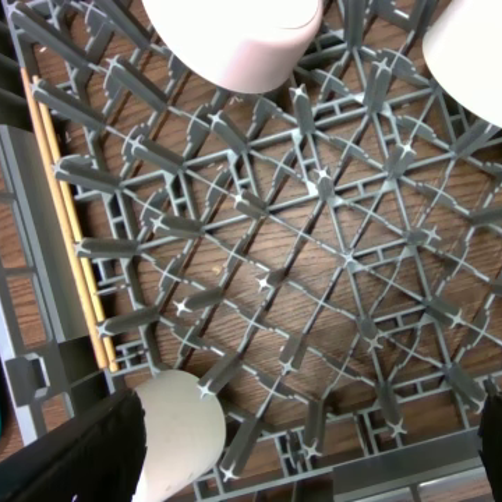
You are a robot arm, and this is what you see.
Prompt: pointing at the wooden chopstick at pixel <35, 123>: required horizontal and vertical move
Reply in plain English.
Response: For a straight-on approach to the wooden chopstick at pixel <35, 123>, shift the end effector 0.217 m left and 0.015 m up.

Prompt: Measured only along the gripper's pointing direction, how far away from the fingertips is the wooden chopstick at pixel <35, 123>? Reply in plain English.
Response: The forward offset of the wooden chopstick at pixel <35, 123> from the gripper's fingertips along the gripper's axis is 0.284 m.

